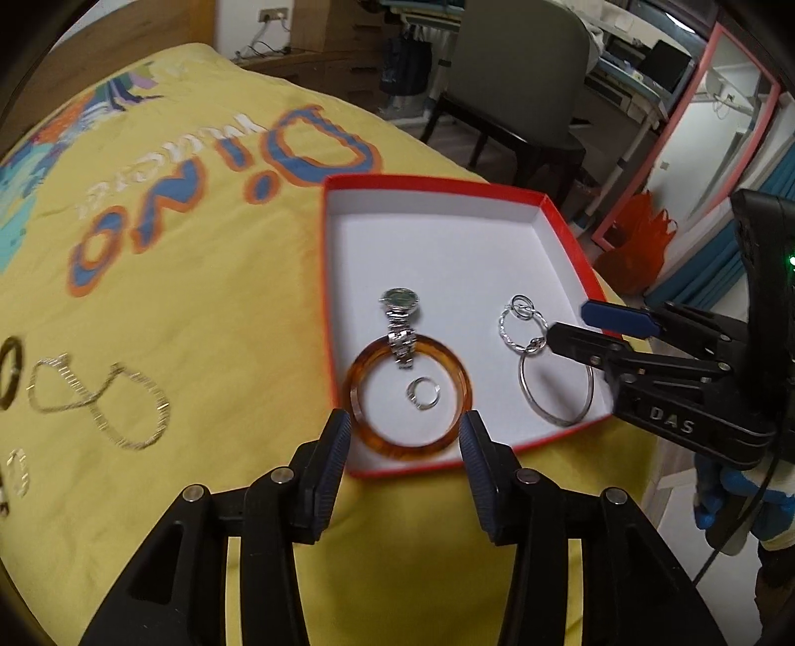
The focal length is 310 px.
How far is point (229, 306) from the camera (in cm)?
17.8
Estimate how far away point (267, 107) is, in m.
0.343
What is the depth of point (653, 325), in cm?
14.2
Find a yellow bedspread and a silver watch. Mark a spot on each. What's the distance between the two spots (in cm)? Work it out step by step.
Yellow bedspread: at (161, 207), depth ≈ 20.4 cm
Silver watch: at (398, 301), depth ≈ 19.7 cm
Difference across the image ≈ 25.1 cm
Depth difference = 20.4 − 19.7 = 0.7 cm
Total distance = √(difference across the image² + depth difference²) = √(25.1² + 0.7²) = 25.1 cm
